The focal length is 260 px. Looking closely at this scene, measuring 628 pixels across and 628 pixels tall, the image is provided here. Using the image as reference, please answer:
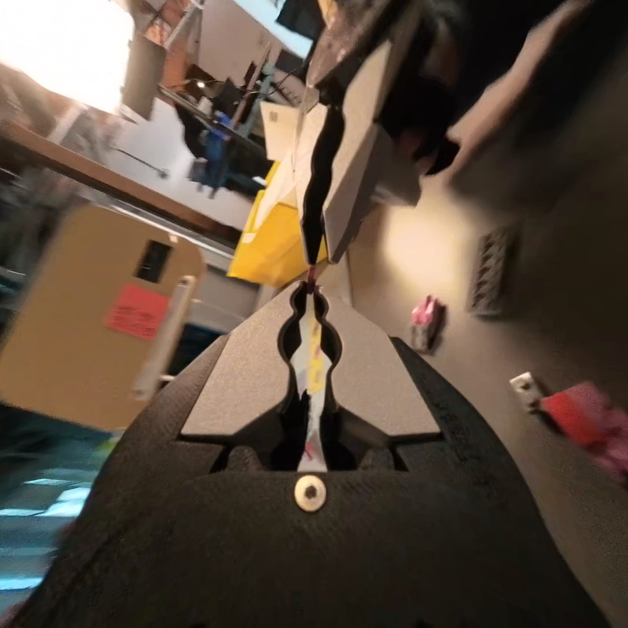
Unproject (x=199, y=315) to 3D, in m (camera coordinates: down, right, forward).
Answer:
(0.027, -1.720, 3.941)

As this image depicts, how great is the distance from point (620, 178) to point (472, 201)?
7.4 cm

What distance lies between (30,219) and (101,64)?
3.31 meters

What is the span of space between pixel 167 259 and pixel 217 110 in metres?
2.27

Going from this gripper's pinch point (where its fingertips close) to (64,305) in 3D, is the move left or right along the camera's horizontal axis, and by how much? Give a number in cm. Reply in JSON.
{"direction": "left", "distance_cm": 40.4}

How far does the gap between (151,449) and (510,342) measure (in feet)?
0.49

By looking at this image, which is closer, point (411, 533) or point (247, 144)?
point (411, 533)

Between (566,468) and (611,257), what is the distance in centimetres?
8.5

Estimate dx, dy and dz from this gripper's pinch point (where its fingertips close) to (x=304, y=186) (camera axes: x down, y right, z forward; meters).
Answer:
(-0.059, -0.006, 0.002)

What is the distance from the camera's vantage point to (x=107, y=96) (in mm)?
667

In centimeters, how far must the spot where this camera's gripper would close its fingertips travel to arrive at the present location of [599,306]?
12.3

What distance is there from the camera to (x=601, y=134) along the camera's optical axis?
0.416 ft

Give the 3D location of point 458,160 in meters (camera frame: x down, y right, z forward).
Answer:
(-0.122, 0.115, 0.210)

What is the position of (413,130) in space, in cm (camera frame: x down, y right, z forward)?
(-10.1, 5.5, 14.5)

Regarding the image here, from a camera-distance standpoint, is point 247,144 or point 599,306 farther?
point 247,144

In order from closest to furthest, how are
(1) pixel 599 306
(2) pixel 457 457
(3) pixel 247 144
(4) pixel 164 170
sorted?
1. (2) pixel 457 457
2. (1) pixel 599 306
3. (3) pixel 247 144
4. (4) pixel 164 170

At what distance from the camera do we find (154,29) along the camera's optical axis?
434.9 centimetres

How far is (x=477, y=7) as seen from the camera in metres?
0.14

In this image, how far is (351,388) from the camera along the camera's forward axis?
0.250 ft

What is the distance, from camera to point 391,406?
71mm

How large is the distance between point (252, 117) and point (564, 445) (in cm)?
264.2

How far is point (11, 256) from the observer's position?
2662 millimetres

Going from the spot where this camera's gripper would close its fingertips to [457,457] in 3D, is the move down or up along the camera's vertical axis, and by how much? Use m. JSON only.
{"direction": "down", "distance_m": 0.048}

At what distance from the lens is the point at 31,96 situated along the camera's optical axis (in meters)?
2.26

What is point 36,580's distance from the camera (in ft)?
11.56

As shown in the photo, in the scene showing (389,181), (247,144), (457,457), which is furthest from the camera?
(247,144)

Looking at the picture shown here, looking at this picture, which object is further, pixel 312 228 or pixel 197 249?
pixel 197 249
